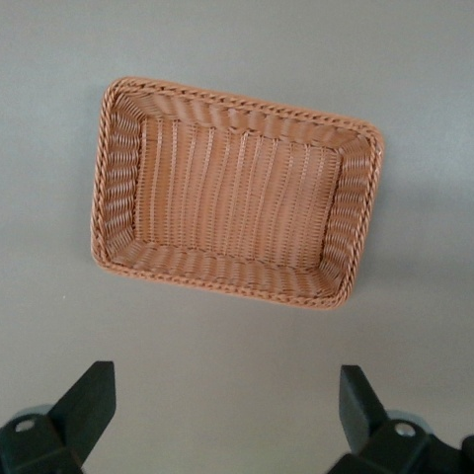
For the hand to aim right at the empty brown wicker basket at pixel (240,100), up or down according to its camera? Nudge it up.
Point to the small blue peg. I can't see the small blue peg here.
